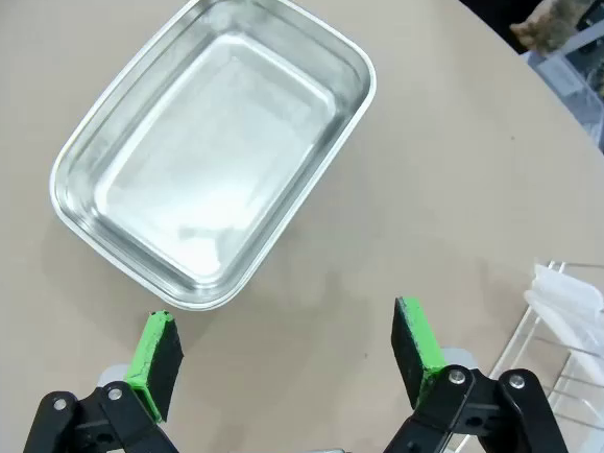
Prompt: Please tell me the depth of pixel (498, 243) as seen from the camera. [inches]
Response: approximately 11.1 in

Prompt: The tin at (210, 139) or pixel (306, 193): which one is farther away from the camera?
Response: the tin at (210, 139)

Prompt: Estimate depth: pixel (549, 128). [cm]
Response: approximately 31.2 cm

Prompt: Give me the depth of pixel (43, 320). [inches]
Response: approximately 8.4 in

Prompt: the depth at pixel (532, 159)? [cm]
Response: approximately 30.1 cm

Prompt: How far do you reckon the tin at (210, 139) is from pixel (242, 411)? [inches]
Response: approximately 7.3 in

